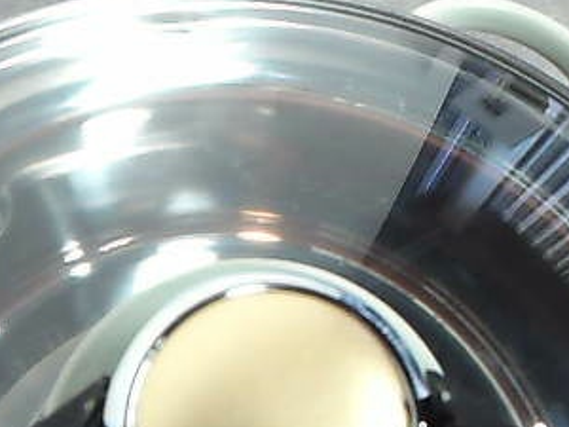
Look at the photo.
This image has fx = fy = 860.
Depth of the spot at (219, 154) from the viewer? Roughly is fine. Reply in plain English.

Seen from the camera, the spot at (219, 154) lies at a depth of 9 in.

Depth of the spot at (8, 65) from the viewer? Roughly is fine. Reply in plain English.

Seen from the camera, the spot at (8, 65) lies at a depth of 8 in.

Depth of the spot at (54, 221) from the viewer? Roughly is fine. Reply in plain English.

Seen from the camera, the spot at (54, 221) lies at a depth of 9 in.

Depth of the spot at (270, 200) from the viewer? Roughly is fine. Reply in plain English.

Seen from the camera, the spot at (270, 200) lies at a depth of 9 in.

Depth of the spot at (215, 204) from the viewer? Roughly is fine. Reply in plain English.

Seen from the camera, the spot at (215, 204) lies at a depth of 9 in.

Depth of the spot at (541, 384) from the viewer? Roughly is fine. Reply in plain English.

Seen from the camera, the spot at (541, 384) lies at a depth of 9 in.

